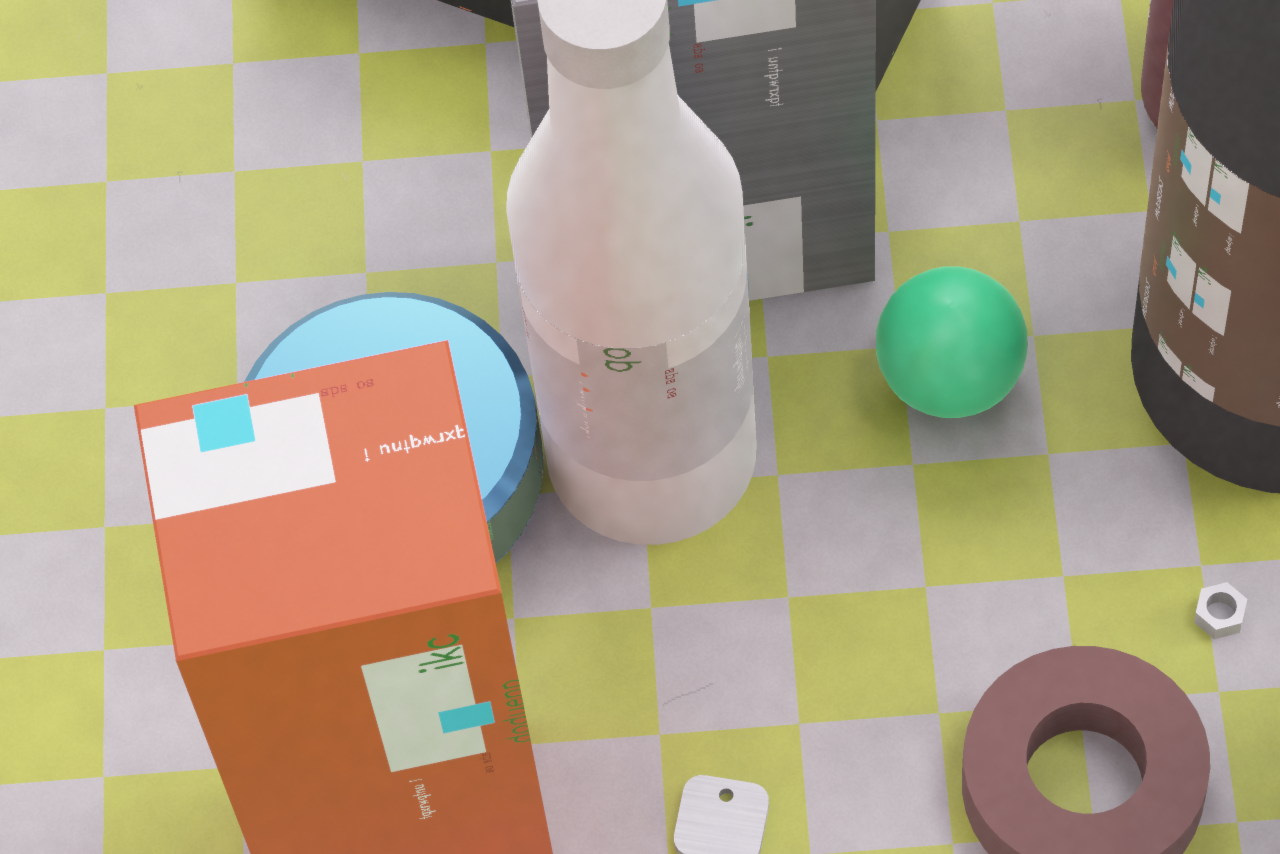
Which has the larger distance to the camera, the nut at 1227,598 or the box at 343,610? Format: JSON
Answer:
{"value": "nut"}
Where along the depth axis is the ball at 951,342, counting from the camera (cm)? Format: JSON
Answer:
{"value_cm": 106.8}
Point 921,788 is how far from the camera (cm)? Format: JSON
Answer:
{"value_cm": 105.1}
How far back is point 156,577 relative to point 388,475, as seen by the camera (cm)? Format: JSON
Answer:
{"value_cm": 23.2}
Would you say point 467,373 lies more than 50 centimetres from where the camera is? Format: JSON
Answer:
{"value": true}
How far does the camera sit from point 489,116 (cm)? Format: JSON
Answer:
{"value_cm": 115.8}
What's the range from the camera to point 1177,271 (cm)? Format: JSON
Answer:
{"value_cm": 101.9}
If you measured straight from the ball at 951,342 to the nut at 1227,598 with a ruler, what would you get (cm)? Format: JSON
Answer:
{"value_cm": 10.4}
